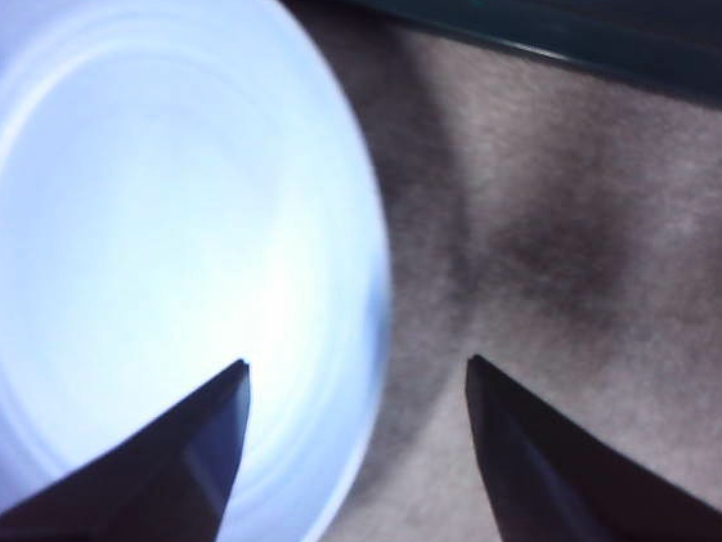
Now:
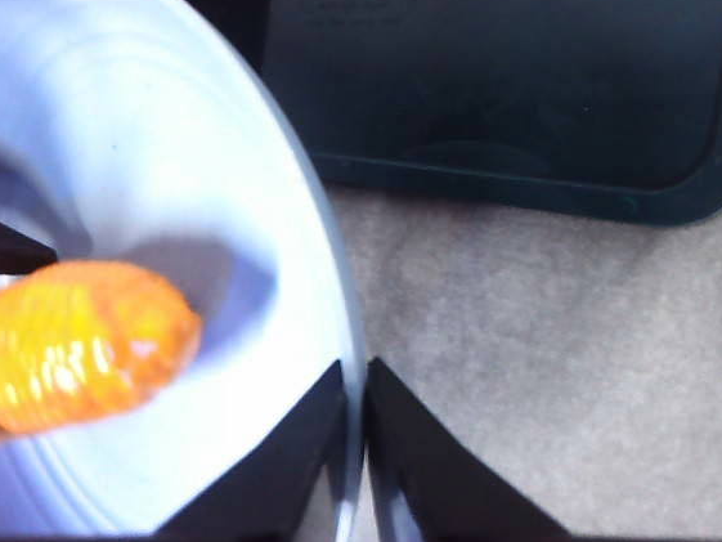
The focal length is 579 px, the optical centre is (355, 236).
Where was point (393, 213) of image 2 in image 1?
[366, 51]
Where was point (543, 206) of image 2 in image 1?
[603, 68]
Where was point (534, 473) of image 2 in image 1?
hidden
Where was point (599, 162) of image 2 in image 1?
[704, 12]
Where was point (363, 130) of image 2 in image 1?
out of view
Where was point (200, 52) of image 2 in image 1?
out of view
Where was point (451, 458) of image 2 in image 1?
on the gripper
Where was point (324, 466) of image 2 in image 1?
on the gripper
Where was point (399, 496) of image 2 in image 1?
on the gripper
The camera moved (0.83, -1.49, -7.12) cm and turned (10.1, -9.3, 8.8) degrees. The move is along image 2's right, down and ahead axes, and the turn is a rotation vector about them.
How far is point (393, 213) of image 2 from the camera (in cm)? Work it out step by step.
Same point in image 1: (366, 51)
Lens distortion: small
Without the rotation = (366, 51) rotated by (-10.1, 9.3, -8.8) degrees = (438, 150)
Shift in y = 150 - 213 = -63 px
Pixels from centre = 150 - 236 = -86 px
Depth = (focal length · move down - pixels from centre · move ahead) / shift = (579 · (-1.49) - (-86) · (-7.12)) / (-63) = (-862.71 - 612.32) / (-63) = -1475.03 / (-63) = 23.4 cm
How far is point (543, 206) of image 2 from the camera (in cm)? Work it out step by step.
Same point in image 1: (603, 68)
Lens distortion: small
Without the rotation = (603, 68) rotated by (-10.1, 9.3, -8.8) degrees = (687, 121)
Shift in x = 687 - 543 = 144 px
Pixels from centre = 687 - 355 = 332 px
Depth = (focal length · move right - pixels from centre · move ahead) / shift = (579 · 0.83 - 332 · (-7.12)) / 144 = (480.57 - (-2363.84)) / 144 = 2844.41 / 144 = 19.8 cm
